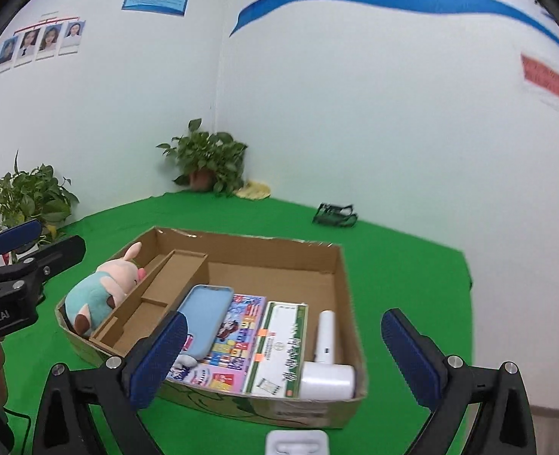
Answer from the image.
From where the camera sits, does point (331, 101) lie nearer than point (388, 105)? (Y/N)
N.

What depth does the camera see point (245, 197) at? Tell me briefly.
Close to 1.149 metres.

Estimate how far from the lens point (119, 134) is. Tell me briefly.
Roughly 0.884 metres from the viewpoint.

